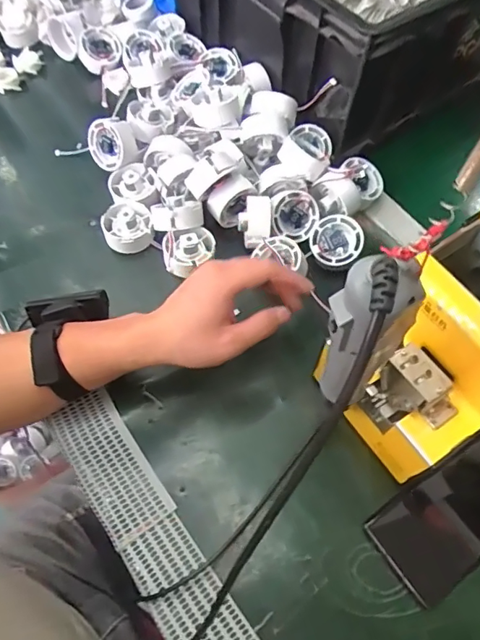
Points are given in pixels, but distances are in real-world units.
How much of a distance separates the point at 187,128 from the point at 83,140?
137 mm

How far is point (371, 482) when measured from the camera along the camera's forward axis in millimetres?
421

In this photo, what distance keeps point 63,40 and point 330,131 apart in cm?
41.5

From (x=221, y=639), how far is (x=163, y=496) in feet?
0.371

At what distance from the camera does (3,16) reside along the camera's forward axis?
0.743 metres

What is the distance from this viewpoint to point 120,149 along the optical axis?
1.807 ft

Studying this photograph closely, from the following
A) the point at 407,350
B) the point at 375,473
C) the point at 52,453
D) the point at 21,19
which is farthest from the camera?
the point at 52,453

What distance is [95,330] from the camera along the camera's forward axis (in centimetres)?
41.6

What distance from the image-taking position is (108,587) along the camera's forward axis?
530 millimetres

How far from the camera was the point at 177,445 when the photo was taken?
17.01 inches

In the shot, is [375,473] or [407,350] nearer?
[407,350]

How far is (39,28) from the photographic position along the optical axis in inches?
27.76

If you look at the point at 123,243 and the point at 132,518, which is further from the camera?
the point at 123,243

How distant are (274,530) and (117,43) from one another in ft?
2.145

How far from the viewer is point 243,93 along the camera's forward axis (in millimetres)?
624

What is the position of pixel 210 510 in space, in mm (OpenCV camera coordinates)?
(-25, 159, 407)

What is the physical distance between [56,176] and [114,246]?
16.2 cm

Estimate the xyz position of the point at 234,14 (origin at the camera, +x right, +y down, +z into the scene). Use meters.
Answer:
(-0.007, -0.392, 0.638)

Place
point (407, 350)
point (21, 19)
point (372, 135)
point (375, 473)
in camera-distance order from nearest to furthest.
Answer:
point (407, 350), point (375, 473), point (372, 135), point (21, 19)

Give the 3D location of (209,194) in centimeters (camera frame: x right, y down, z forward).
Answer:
(-3.3, -13.3, 52.4)

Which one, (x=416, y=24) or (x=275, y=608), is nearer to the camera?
(x=275, y=608)

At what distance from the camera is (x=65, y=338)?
1.346ft

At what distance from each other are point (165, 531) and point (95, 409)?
0.404 feet
